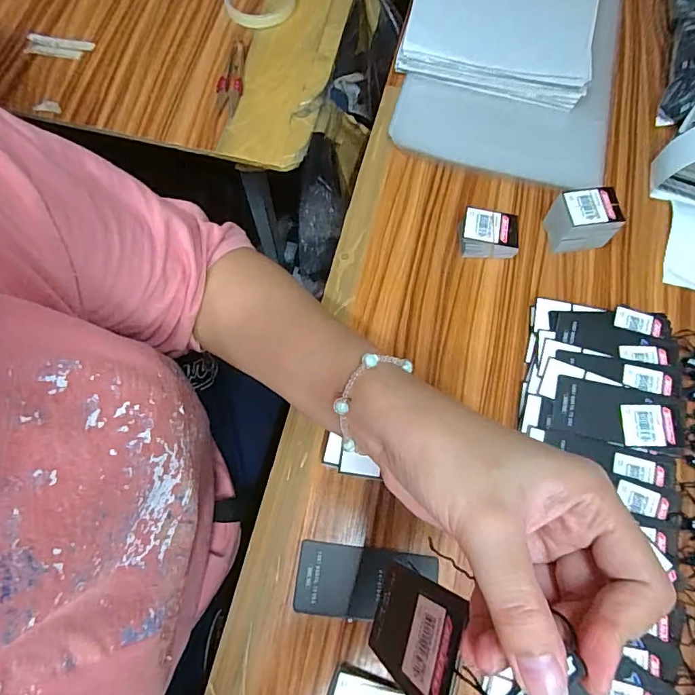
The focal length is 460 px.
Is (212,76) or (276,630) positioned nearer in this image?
(276,630)

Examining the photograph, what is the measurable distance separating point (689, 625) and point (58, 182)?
0.51 m

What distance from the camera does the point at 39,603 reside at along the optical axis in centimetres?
18.2

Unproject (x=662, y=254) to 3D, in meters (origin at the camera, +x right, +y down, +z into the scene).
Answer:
(0.319, -0.094, 0.468)

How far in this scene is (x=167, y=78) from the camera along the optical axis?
52.5 centimetres

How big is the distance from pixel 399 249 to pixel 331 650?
0.35 m

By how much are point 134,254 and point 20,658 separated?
0.19 meters

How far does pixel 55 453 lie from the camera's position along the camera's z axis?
8.09 inches

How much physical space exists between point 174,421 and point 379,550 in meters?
0.20

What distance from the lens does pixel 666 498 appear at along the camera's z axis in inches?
14.64

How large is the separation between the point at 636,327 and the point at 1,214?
468 millimetres

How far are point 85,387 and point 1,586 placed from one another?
0.09m

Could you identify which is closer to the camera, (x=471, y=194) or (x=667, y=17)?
(x=471, y=194)

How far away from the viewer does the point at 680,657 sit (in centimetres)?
34.0

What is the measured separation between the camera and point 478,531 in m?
0.15

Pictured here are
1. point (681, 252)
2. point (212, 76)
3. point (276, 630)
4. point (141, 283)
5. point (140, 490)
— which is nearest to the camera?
point (140, 490)

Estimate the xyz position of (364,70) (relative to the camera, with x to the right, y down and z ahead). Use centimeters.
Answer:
(2.8, -45.3, 75.3)

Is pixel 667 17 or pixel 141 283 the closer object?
pixel 141 283

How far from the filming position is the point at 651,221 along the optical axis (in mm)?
483

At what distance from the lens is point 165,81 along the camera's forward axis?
524 millimetres

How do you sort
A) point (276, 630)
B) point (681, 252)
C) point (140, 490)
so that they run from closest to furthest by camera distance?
point (140, 490) → point (276, 630) → point (681, 252)

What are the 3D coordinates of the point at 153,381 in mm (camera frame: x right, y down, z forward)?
(-110, 19, 261)

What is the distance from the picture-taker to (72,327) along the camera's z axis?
0.706ft
